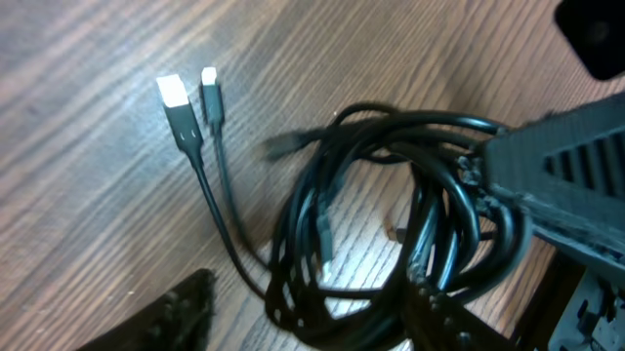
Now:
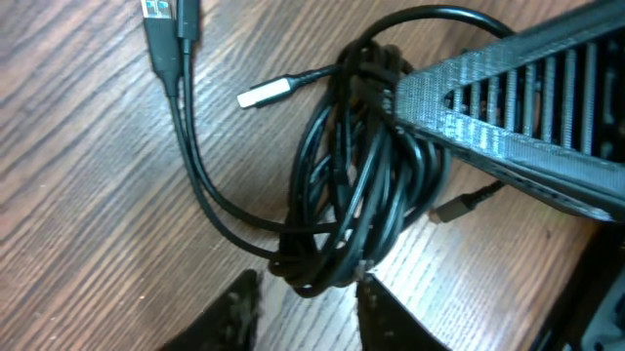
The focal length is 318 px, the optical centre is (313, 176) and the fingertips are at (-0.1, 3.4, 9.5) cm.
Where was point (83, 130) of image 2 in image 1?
[85, 130]
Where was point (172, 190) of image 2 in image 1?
[165, 190]
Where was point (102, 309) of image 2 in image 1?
[91, 303]
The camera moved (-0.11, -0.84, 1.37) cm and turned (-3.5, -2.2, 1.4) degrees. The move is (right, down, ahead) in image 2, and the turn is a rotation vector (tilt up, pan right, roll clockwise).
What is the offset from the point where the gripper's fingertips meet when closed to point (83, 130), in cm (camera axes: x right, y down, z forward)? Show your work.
Same point in image 1: (85, 130)
Lens distortion: small
Corrected for the turn = (85, 130) rotated by (3.5, 2.2, -1.4) degrees = (100, 117)
Disparity in x = 100 - 83 = 17 px
Pixels from centre = 100 - 313 = -213 px
Depth = (focal length * move right - pixels from centre * move ahead) / disparity = (318 * (-0.11) - (-213) * 1.37) / 17 = (-34.98 - (-291.81)) / 17 = 256.83 / 17 = 15.1 cm
Right of the camera ≈ -11.1 cm
Down from the camera ≈ -2.2 cm
From the fingertips = (right, down, depth) - fingertips = (-11.1, -2.2, 15.1) - (-0.1, 3.4, 9.5) = (-11.0, -5.6, 5.6) cm
Between the fingers? no
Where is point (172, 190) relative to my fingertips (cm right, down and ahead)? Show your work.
Same point in image 1: (165, 190)
Lens distortion: small
Corrected for the turn = (165, 190) rotated by (3.5, 2.2, -1.4) degrees = (180, 174)
Disparity in y = 174 - 190 = -16 px
Pixels from centre = 174 - 176 = -2 px
Depth = (focal length * move down - pixels from centre * move ahead) / disparity = (318 * (-0.84) - (-2) * 1.37) / (-16) = (-267.12 - (-2.74)) / (-16) = -264.38 / (-16) = 16.5 cm
Right of the camera = (x - centre x) * depth / focal length = (172 - 313) * 16.5 / 318 = -7.3 cm
Down from the camera = (y - centre y) * depth / focal length = (190 - 176) * 16.5 / 318 = 0.7 cm
From the fingertips = (right, down, depth) - fingertips = (-7.3, 0.7, 16.5) - (-0.1, 3.4, 9.5) = (-7.2, -2.7, 7.0) cm
Between the fingers? no
